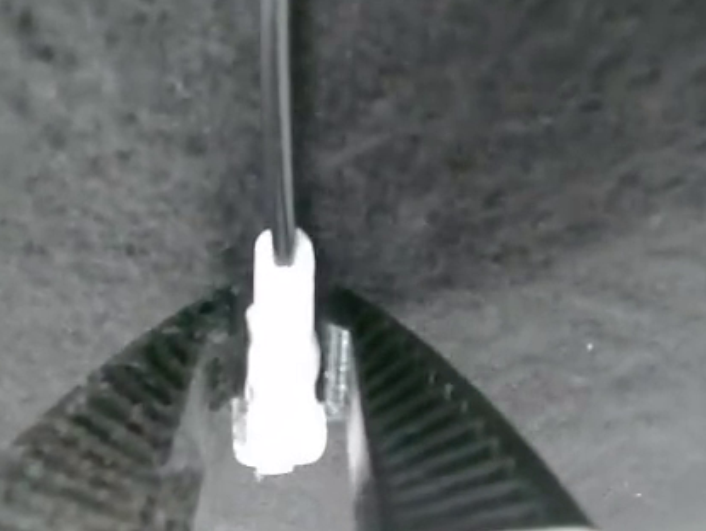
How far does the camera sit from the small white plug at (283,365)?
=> 0.116 metres.
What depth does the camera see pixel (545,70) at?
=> 0.087 metres.
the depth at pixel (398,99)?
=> 0.089 metres.
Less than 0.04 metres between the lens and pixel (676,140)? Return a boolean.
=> False
